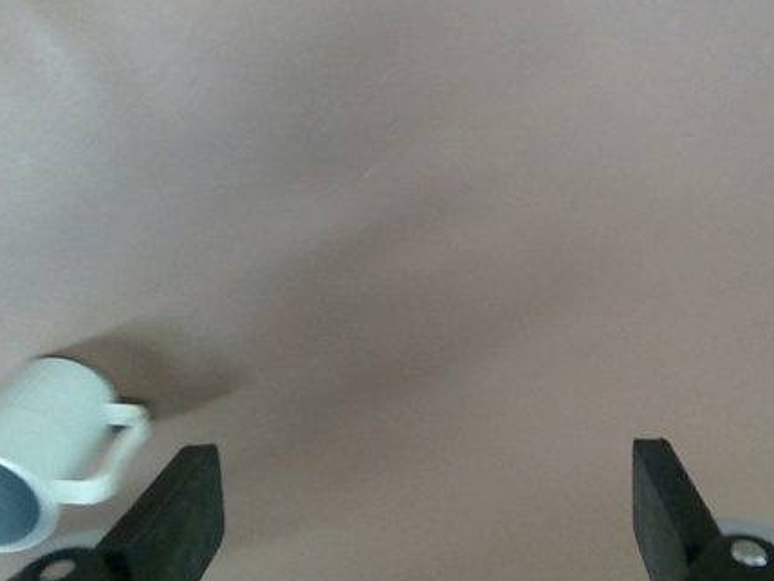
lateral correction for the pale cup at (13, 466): Left.
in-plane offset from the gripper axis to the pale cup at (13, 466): Left: 10.3 inches / down: 5.0 inches.
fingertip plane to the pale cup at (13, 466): 9.3 inches.
